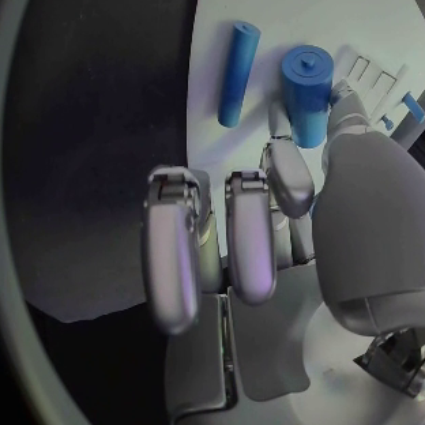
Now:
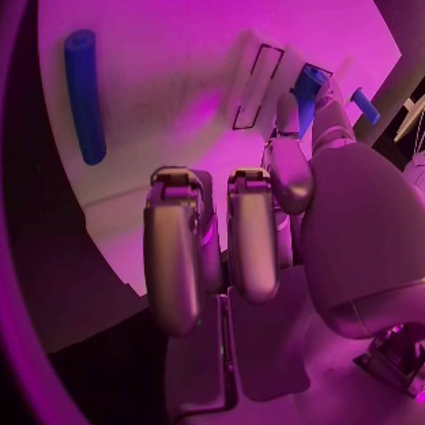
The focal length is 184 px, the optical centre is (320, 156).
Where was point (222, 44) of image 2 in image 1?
[327, 47]
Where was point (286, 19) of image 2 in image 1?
[368, 33]
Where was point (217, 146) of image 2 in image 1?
hidden
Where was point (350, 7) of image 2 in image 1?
[408, 24]
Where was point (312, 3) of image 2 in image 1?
[385, 21]
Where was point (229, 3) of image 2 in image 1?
[337, 18]
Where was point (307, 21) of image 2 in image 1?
[380, 34]
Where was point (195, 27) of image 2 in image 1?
[314, 32]
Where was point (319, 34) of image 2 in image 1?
[386, 45]
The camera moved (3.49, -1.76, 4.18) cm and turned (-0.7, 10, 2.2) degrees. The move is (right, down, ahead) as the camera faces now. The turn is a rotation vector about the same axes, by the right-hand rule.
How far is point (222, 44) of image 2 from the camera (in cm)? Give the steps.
Match in image 1: (327, 47)
Lens distortion: too large to triangulate
Depth ≈ 8.7 cm
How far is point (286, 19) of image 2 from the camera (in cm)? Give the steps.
Match in image 1: (368, 33)
Lens distortion: too large to triangulate
Depth ≈ 10.7 cm
